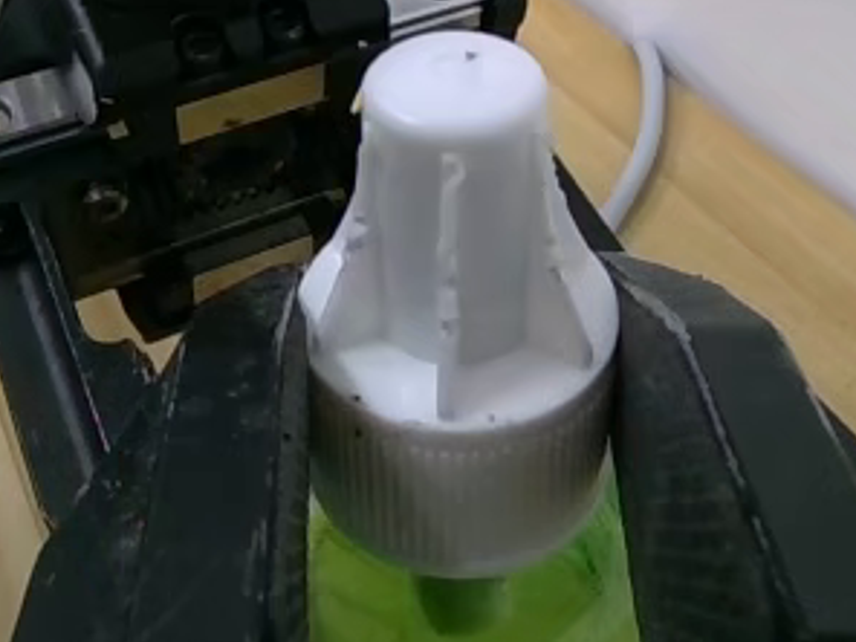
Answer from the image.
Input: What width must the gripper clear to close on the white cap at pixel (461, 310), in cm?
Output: 2.4 cm
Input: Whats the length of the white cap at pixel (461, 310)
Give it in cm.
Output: 4.5 cm
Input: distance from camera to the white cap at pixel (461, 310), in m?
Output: 0.084 m
